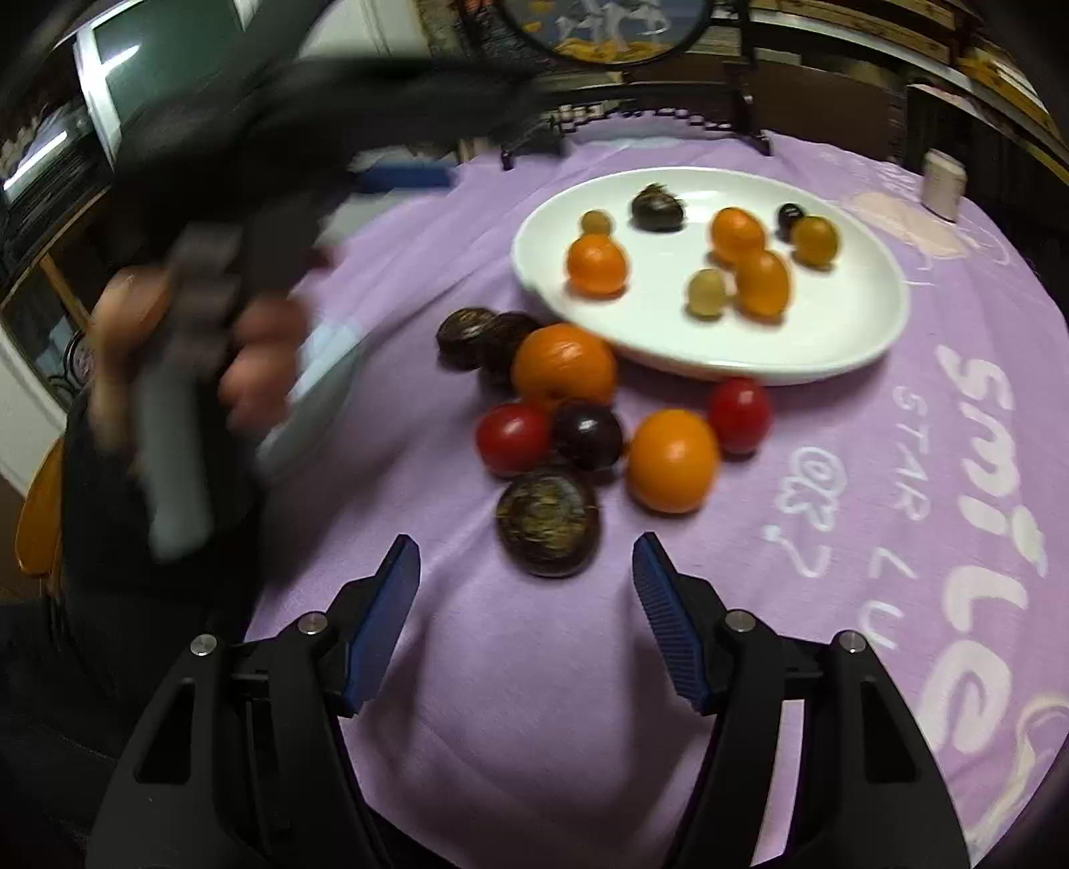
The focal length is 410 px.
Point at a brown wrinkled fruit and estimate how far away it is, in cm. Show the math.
Location: (548, 521)
Opposite edges: (540, 469), (556, 578)
Span in the image = sqrt((556 - 540)^2 + (578 - 469)^2) = 110 px
Physical span ≈ 3.9 cm
Distance = focal length * physical span / span in the image = 410 * 3.9 / 110 = 14.5 cm
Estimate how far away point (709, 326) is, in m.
0.200
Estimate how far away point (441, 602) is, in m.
0.143
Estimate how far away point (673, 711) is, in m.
0.105
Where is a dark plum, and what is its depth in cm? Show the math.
Location: (588, 431)
Opposite edges: (550, 436), (624, 436)
Span in the image = 624 - 550 = 74 px
Physical span ≈ 2.7 cm
Distance = focal length * physical span / span in the image = 410 * 2.7 / 74 = 15.0 cm
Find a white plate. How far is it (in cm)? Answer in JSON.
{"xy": [835, 314], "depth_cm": 18.5}
